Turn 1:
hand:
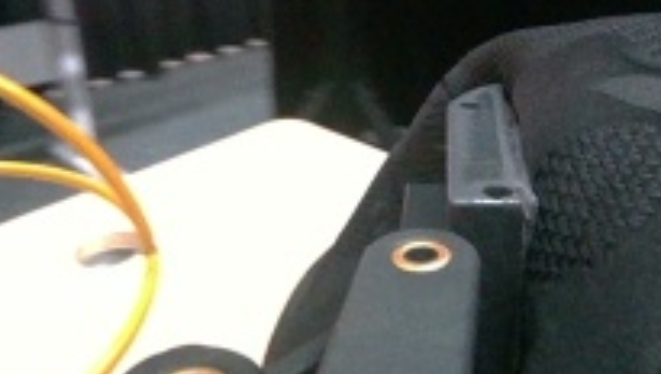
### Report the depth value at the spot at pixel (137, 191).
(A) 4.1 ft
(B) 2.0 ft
B

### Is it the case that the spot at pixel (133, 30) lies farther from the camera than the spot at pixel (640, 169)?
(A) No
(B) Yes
B

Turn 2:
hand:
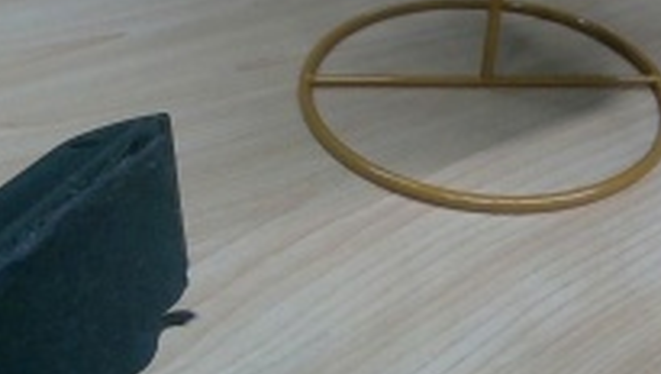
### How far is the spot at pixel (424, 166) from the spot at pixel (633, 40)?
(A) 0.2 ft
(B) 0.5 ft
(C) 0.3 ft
B

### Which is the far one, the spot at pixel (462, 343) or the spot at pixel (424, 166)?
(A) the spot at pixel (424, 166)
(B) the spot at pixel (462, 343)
A

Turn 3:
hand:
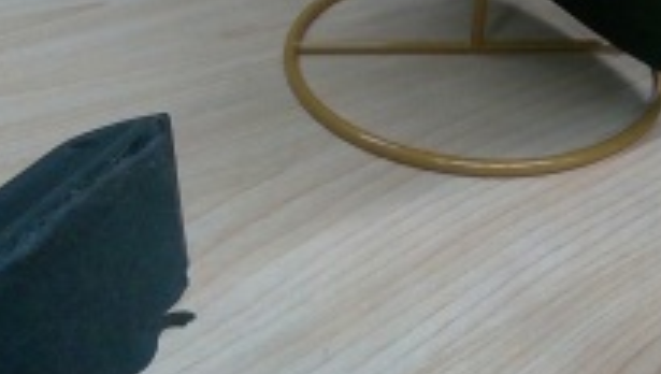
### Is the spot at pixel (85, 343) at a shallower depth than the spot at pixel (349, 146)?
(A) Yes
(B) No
A

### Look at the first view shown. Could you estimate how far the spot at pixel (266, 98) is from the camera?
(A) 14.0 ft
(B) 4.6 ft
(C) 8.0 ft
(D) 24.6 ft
C

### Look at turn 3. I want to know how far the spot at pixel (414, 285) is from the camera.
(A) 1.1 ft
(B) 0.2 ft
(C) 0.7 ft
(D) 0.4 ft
C

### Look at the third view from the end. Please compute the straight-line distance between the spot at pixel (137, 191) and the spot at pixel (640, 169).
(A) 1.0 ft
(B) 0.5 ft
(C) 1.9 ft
C

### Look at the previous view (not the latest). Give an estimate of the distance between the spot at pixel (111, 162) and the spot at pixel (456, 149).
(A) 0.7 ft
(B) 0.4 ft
A

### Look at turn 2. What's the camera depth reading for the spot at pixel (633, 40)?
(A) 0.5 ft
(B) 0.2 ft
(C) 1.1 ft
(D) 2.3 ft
C

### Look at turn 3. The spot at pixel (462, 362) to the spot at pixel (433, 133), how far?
0.3 ft

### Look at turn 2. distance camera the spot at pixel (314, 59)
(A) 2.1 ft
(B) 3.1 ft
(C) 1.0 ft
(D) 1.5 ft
C

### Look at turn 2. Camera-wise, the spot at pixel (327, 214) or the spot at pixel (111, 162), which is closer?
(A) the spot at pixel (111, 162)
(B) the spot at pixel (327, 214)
A

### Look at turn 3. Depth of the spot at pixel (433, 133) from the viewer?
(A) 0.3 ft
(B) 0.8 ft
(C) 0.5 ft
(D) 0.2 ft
B

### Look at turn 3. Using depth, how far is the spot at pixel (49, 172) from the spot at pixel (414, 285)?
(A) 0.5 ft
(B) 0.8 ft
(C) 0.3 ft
A

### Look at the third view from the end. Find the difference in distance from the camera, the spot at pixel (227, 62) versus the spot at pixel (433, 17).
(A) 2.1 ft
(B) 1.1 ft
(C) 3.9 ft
C

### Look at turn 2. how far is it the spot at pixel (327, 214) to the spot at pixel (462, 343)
0.2 ft

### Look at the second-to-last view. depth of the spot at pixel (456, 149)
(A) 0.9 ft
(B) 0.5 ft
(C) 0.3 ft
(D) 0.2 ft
A

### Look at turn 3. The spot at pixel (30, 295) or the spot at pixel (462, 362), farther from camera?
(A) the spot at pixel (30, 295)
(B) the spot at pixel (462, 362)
B

